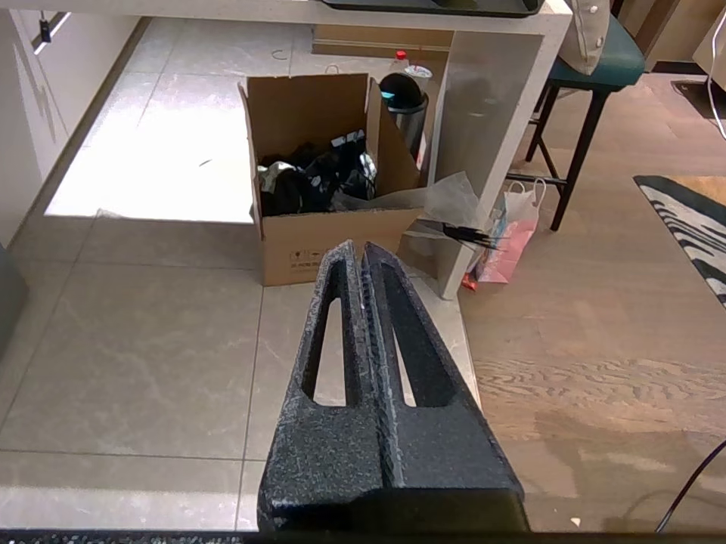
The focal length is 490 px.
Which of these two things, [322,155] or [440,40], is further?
[440,40]

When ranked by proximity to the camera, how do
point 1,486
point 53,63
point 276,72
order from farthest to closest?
point 276,72 → point 53,63 → point 1,486

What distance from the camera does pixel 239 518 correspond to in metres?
1.04

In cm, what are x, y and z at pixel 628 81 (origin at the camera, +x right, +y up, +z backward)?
(69.5, 50.4, -134.4)

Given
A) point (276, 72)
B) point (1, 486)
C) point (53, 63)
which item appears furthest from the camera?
point (276, 72)

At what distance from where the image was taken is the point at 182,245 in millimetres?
1515

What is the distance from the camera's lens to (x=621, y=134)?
7.141 ft

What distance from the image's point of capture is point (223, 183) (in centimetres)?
171.7

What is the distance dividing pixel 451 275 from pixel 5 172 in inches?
51.40

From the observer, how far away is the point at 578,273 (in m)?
1.65

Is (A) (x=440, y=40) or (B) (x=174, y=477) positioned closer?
(B) (x=174, y=477)

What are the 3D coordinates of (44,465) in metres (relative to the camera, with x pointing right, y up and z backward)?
(-0.741, -0.451, -1.061)

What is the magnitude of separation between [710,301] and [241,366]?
57.72 inches

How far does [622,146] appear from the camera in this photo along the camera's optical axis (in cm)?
211.9

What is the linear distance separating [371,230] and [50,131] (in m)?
1.14

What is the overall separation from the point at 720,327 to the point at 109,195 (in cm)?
200.8

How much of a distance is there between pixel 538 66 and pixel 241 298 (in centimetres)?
95.8

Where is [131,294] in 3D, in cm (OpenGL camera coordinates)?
(-68.5, -6.4, -138.2)

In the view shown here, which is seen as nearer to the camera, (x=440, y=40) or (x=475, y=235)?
(x=475, y=235)

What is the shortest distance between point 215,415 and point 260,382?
0.14 meters

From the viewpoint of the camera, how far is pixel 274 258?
1.36 m

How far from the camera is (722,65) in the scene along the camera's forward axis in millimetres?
2277

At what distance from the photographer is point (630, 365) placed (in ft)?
4.73
